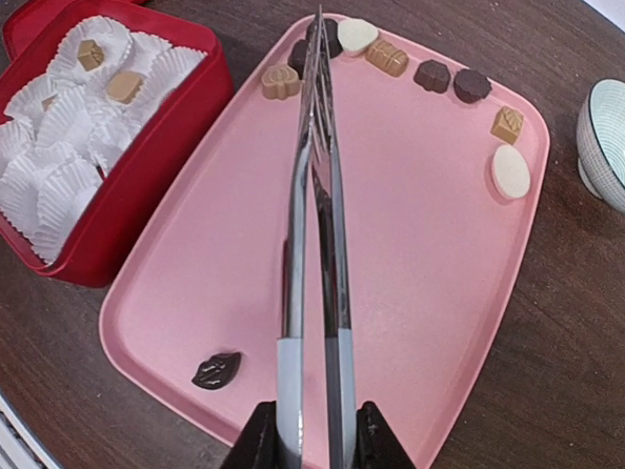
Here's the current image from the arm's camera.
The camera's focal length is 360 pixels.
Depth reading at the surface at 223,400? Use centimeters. The camera is 19.2 centimeters from the surface at 223,400.
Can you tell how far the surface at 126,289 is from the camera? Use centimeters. 20.7 centimeters from the camera.
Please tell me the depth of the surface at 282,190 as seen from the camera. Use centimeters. It's roughly 22.6 centimeters from the lens.
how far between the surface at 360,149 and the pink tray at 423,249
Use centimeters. My estimate is 7.8 centimeters.
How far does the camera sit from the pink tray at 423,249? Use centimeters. Roughly 21.5 centimeters.
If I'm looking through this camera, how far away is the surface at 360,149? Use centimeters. Around 23.3 centimeters.
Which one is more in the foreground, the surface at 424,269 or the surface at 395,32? The surface at 424,269 sits closer.
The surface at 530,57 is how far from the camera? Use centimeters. Close to 26.4 centimeters.
